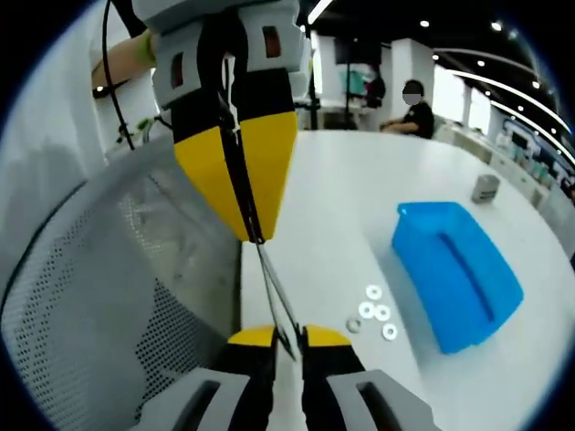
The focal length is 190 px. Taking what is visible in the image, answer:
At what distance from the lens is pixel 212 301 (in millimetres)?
179

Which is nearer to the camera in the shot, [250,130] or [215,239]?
[250,130]

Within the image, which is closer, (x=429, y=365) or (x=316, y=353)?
(x=316, y=353)

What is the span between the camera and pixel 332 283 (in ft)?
0.585

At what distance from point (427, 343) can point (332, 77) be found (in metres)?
4.406

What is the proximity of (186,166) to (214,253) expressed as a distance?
164 mm

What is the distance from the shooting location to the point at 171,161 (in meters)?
0.186

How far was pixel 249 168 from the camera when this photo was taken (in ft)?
0.213

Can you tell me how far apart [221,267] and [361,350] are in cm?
17.1

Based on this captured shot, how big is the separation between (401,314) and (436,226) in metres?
0.145

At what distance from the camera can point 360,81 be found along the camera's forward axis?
1.343 m

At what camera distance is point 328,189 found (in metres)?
0.324

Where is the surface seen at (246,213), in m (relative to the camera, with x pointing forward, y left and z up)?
(0.072, 0.015, 0.001)

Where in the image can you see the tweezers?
[278, 288]

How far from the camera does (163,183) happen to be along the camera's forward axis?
0.175m

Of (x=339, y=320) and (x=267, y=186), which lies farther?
(x=339, y=320)

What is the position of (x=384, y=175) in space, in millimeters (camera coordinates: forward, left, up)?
(369, -205, 87)

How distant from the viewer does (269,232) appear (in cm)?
7.2
